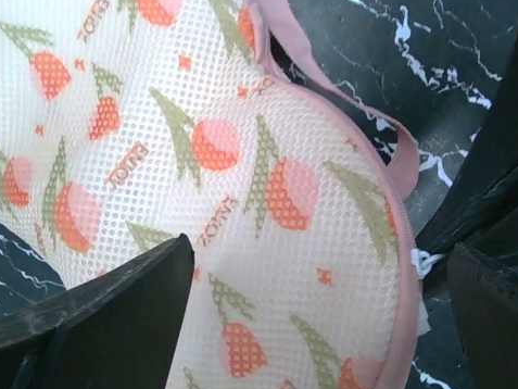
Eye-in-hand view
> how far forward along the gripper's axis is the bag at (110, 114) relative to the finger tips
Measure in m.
Around 0.075 m to go.
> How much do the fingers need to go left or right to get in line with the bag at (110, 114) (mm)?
Around 92 mm left.
